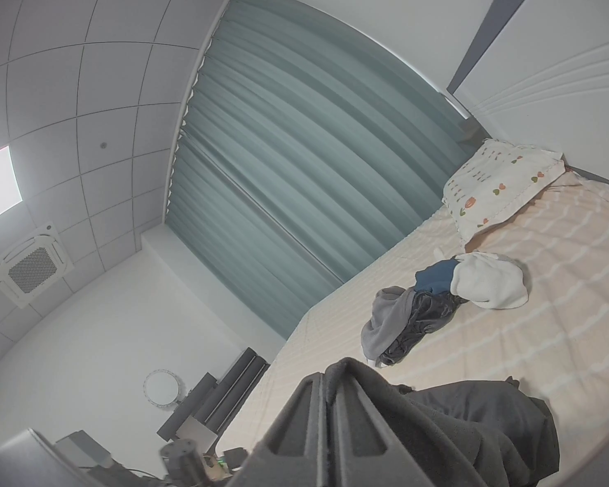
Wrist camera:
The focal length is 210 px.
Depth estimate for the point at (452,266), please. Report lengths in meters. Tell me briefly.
Approximately 0.4 metres.

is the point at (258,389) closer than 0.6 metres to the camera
No

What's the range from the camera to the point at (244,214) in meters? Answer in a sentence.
The depth is 2.3 metres.

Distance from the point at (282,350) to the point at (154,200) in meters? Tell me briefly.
About 2.8 metres apart.

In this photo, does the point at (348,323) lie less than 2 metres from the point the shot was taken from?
Yes

